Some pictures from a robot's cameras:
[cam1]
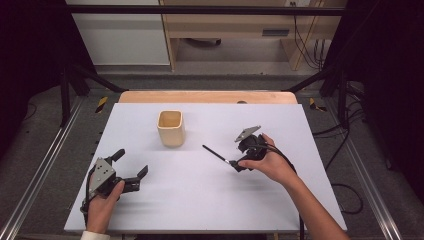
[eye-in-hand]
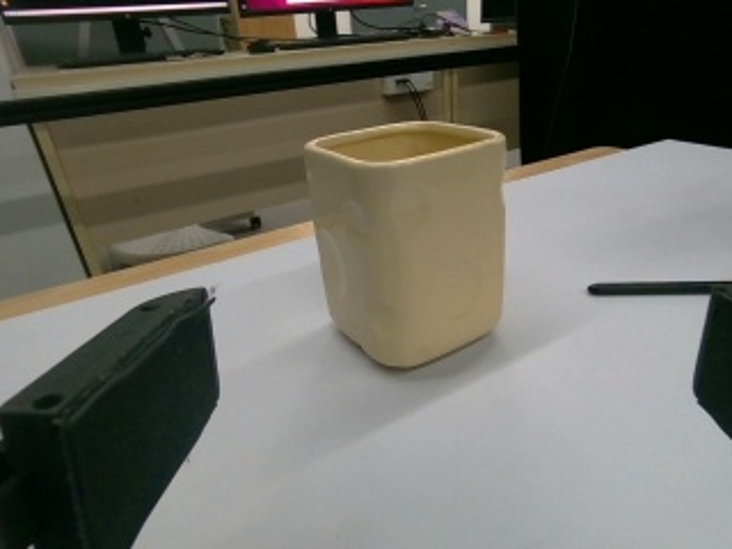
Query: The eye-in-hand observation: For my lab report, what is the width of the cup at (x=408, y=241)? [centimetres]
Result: 9.6
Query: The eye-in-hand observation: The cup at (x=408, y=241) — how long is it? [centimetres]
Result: 13.9
